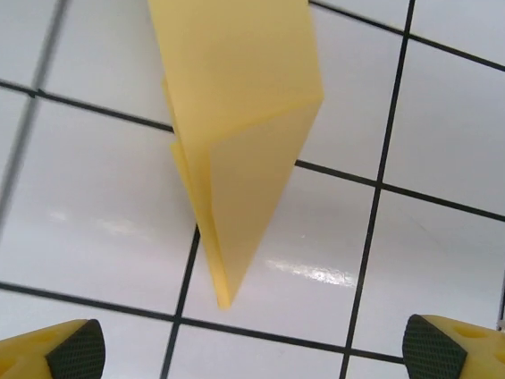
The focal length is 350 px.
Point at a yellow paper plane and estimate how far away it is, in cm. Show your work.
Location: (238, 105)
Endpoints: (172, 150), (311, 127)
Span in pixels = sqrt((311 - 172)^2 + (150 - 127)^2) = 141 px
Physical span ≈ 8.2 cm
Distance = focal length * physical span / span in pixels = 350 * 8.2 / 141 = 20.4 cm
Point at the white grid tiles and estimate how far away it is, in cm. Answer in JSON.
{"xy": [433, 122], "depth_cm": 22.4}
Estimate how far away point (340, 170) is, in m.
0.211
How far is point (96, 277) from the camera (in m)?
0.184
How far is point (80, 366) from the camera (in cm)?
8.3
